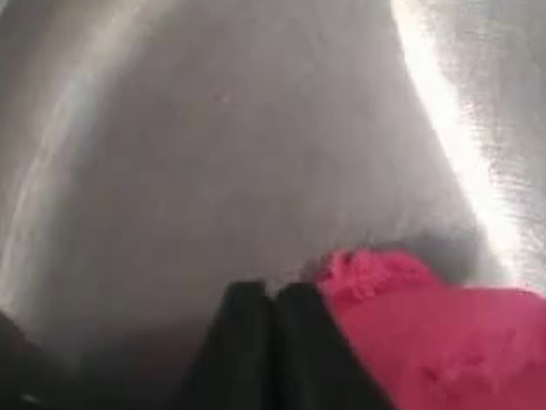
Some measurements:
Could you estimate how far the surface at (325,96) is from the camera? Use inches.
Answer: 6.7 in or so.
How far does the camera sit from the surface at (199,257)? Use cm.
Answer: I'd estimate 14.9 cm.
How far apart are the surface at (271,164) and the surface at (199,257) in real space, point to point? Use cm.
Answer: It comes to 2.4 cm.
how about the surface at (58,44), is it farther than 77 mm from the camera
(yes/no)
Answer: yes
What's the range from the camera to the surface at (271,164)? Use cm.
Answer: Estimated at 16.1 cm.
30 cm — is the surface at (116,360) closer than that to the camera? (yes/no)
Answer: yes
